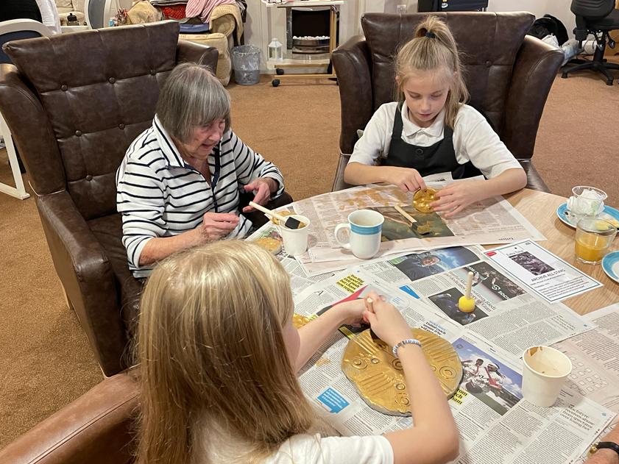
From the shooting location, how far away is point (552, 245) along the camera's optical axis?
146 centimetres

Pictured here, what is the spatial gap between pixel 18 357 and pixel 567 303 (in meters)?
1.92

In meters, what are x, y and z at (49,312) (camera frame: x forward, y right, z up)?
(2.34, -1.10, -0.34)

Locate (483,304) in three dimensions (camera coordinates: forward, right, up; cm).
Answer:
(125, 38, -16)

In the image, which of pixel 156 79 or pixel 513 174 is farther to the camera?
pixel 156 79

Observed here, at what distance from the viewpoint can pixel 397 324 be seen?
3.55ft

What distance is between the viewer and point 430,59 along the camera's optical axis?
169 centimetres

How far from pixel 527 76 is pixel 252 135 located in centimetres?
223

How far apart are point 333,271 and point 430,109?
70 centimetres

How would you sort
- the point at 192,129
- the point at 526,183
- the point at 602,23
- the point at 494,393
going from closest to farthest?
the point at 494,393 < the point at 192,129 < the point at 526,183 < the point at 602,23

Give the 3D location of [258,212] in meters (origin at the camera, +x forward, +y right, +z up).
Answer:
(1.95, -0.18, 0.07)

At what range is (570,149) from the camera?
382 cm

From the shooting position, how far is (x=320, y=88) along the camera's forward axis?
16.0ft

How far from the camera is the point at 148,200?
1.62 metres

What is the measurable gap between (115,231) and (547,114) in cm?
353

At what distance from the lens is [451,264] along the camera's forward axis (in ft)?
4.51

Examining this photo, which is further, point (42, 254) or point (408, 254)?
point (42, 254)

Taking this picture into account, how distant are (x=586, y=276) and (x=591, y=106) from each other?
3.62m

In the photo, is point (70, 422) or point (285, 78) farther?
point (285, 78)

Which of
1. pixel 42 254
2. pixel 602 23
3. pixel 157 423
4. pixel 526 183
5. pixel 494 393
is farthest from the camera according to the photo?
pixel 602 23

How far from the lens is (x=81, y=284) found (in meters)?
1.54

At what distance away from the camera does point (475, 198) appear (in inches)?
63.3

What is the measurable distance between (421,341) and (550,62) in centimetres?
148
